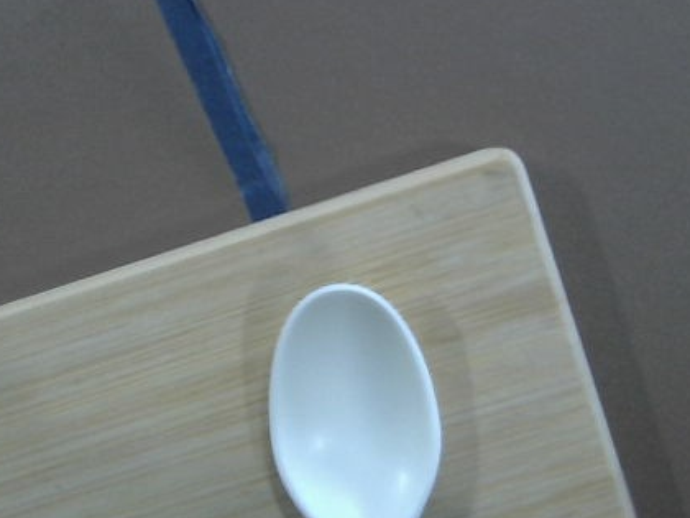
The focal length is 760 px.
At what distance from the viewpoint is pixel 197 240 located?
6.85 inches

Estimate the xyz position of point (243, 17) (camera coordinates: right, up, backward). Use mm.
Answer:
(-23, 55, -170)

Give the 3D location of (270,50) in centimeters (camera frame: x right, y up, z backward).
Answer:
(-1.7, 4.7, -17.1)

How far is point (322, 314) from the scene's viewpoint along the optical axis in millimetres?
155

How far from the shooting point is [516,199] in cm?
16.0

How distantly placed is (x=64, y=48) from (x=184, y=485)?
101mm

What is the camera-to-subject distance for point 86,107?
0.562 feet

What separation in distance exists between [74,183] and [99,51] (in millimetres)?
30

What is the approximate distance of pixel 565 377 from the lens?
0.537ft

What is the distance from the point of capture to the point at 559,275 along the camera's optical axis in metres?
0.176

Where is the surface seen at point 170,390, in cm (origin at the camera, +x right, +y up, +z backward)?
(-3.7, -2.8, -16.2)

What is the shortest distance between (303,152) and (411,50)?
3.4cm

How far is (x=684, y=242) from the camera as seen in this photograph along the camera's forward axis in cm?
17.6

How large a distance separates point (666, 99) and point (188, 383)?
123 mm

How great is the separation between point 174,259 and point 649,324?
108 mm

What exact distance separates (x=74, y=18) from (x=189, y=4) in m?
0.026

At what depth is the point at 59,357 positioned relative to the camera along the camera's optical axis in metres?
0.162

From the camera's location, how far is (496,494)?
16.5 cm
